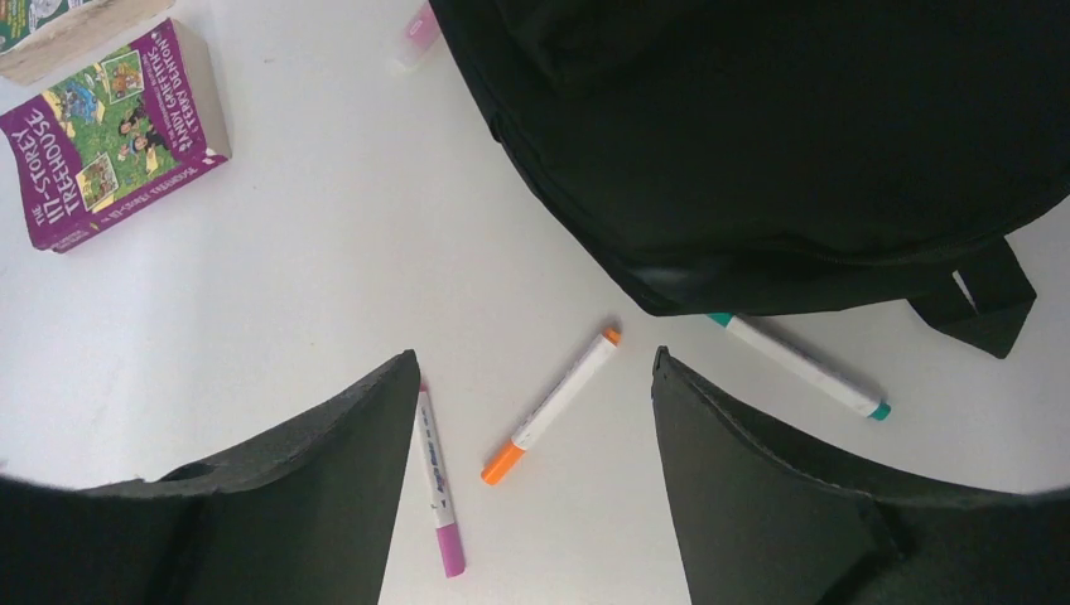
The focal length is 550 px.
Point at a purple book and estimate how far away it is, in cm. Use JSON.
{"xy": [116, 135], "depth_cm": 45.7}
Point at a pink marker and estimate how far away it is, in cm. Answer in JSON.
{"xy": [433, 473], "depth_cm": 34.8}
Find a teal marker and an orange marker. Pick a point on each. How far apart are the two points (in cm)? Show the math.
Teal marker: pixel (848, 393), depth ~ 28.8 cm
Orange marker: pixel (540, 419), depth ~ 33.3 cm
Gap across the image ~ 16.5 cm
Depth gap = 33.3 - 28.8 = 4.5 cm
Straight-line distance = sqrt(gap across the image**2 + depth gap**2) = sqrt(16.5**2 + 4.5**2) = 17.1 cm
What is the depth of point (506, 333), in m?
0.352
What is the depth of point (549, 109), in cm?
31.5
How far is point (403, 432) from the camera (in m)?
0.134
